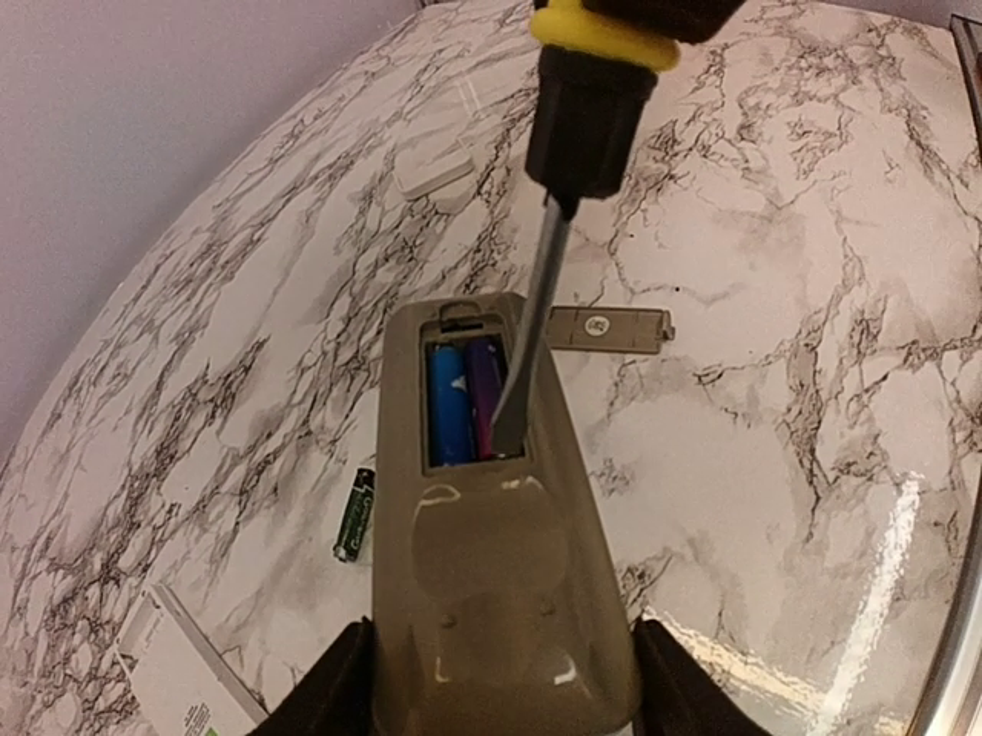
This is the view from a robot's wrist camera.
Operator: Is the width of the blue battery at pixel <448, 399> under 2.5 centimeters? Answer in JSON.
Robot: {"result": true}
Operator: Could you work out how the blue battery at pixel <448, 399> must move to reach the purple battery at pixel <482, 353>, in terms of the camera's left/right, up/down and forward/back? [cm] Count right and down and forward as positive. Answer in JSON.
Robot: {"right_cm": 1, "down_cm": -1, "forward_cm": 1}
